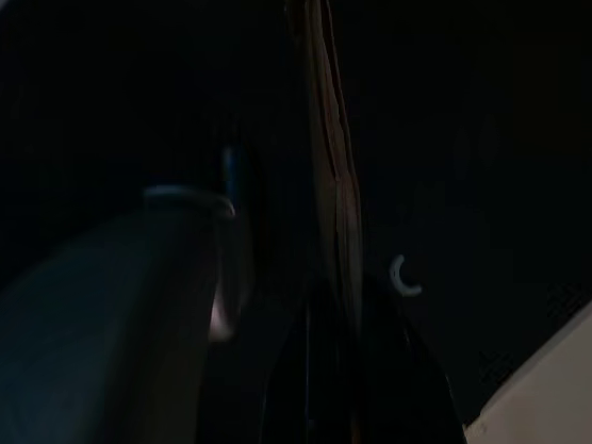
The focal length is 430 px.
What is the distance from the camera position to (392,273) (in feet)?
2.082

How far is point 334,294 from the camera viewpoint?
0.269 ft

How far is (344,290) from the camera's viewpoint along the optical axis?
81 millimetres

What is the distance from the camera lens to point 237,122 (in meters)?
0.647

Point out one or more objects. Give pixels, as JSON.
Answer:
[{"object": "thin brownish strip", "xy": [332, 169]}]

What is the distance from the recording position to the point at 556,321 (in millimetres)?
650
